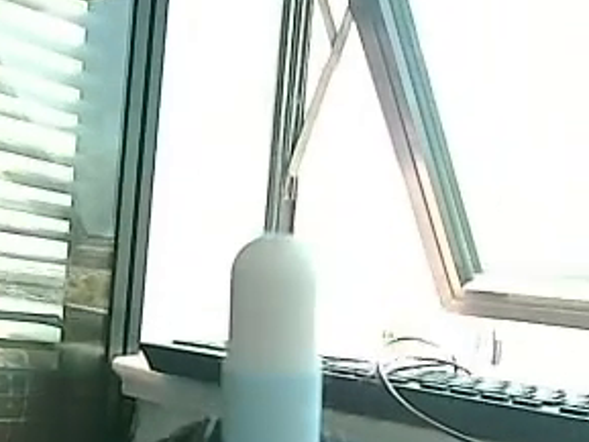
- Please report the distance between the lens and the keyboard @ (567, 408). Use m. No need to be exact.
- It's 0.49m away.
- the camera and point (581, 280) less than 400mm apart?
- No.
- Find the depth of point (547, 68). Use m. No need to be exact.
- The depth is 0.93m.
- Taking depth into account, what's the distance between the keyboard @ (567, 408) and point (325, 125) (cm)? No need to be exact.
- Around 55cm.
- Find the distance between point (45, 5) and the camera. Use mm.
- Point (45, 5) sits about 782mm away.
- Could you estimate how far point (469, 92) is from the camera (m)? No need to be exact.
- Roughly 1.01m.
